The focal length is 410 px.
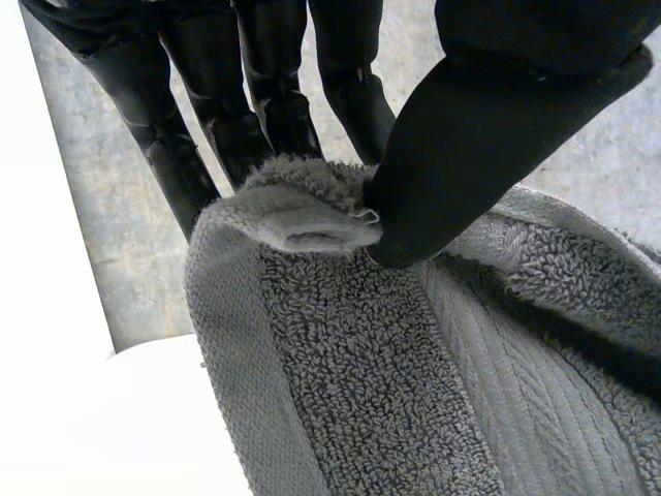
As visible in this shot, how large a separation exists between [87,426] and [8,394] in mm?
85

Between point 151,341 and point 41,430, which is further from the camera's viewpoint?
point 151,341

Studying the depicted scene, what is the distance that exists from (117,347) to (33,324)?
18.0 cm

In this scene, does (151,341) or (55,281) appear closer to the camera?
(55,281)

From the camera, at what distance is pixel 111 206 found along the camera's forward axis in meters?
0.598

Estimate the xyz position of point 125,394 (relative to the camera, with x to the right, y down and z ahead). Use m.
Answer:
(-0.245, 0.170, 0.479)

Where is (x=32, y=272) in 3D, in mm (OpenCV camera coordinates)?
(-358, 25, 481)

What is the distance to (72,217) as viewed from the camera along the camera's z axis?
1.889 feet

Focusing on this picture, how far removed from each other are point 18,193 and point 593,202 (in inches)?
31.61

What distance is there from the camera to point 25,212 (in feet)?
1.586

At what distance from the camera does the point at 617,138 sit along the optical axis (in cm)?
61.9

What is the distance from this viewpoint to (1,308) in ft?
1.402

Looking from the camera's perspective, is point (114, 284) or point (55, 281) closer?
point (55, 281)

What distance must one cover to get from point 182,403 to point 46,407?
0.170 m

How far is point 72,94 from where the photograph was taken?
566 millimetres

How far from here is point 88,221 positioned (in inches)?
23.58

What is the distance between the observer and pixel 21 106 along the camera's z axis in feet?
1.657

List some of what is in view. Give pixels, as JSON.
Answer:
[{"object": "towel", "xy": [300, 217]}]
